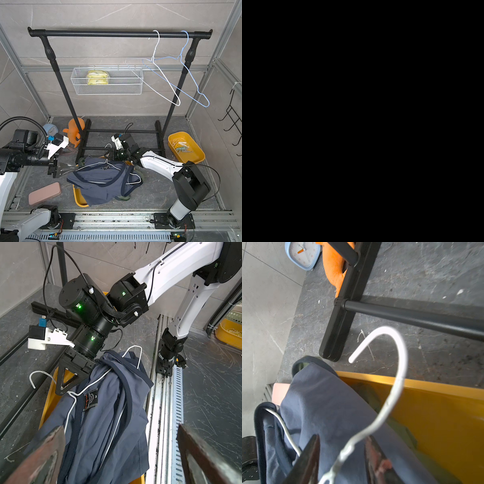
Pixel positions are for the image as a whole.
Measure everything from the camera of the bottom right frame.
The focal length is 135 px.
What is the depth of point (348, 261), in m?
0.26
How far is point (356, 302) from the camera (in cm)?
24.8
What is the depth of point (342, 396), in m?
0.15
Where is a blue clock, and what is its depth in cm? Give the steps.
Location: (303, 254)
Opposite edges: (288, 256), (319, 256)
Size in pixels = 319 - 288 = 31 px
True size: about 9.2 cm
Depth = focal length * true size / size in pixels = 135 * 9.2 / 31 = 40.1 cm
